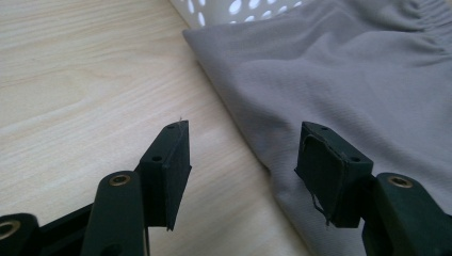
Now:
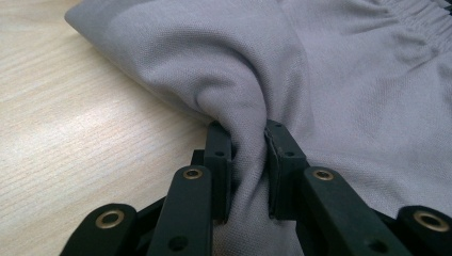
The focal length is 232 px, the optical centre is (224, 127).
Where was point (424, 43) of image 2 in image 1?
out of view
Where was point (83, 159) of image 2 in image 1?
[216, 172]
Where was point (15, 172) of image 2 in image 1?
hidden
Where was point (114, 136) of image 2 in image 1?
[237, 152]
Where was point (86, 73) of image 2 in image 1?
[204, 98]
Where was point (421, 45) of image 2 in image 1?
out of view
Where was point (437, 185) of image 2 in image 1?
out of view
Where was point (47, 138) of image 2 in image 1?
hidden
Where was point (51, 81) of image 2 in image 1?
[178, 105]
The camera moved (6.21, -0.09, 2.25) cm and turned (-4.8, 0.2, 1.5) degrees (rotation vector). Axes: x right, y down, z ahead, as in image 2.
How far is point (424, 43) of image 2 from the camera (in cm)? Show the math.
Same point in image 1: out of view, so can't triangulate
Depth by eye ≈ 14.0 cm
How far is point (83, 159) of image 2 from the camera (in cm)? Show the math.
Same point in image 1: (216, 172)
Lens distortion: small
Without the rotation = (216, 172) rotated by (4.8, -0.2, -1.5) degrees = (216, 152)
Disparity in x = 216 − 83 = 133 px
Pixels from centre = 216 − 224 = -8 px
Depth = (focal length × move right − pixels from centre × move ahead) / disparity = (232 × 6.21 − (-8) × 2.25) / 133 = (1440.72 − (-18)) / 133 = 1458.72 / 133 = 11.0 cm
